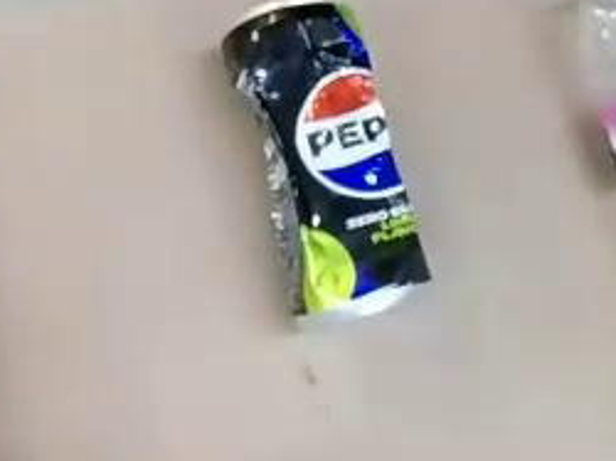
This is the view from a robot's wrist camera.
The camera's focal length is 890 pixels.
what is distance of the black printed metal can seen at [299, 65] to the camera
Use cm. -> 31.7
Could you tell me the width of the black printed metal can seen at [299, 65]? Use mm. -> 47
